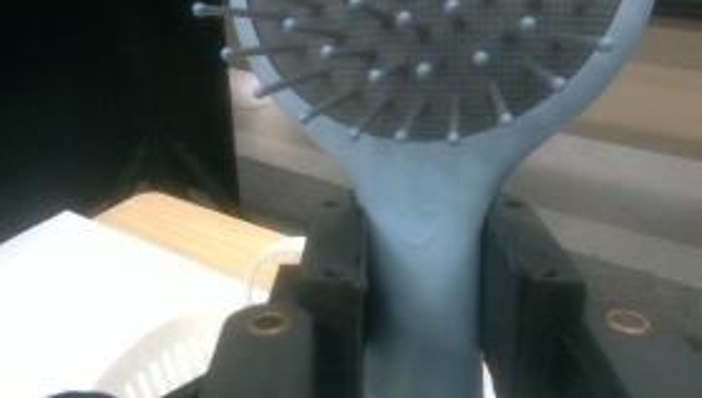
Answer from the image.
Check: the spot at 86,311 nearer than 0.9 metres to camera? yes
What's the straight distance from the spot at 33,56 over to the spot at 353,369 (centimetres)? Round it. About 129 centimetres.
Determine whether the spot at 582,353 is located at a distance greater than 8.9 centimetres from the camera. no
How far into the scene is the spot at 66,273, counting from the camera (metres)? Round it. 0.48 metres.
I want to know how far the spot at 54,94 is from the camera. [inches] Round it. 47 inches or so.
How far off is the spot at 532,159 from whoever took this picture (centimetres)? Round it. 225 centimetres.
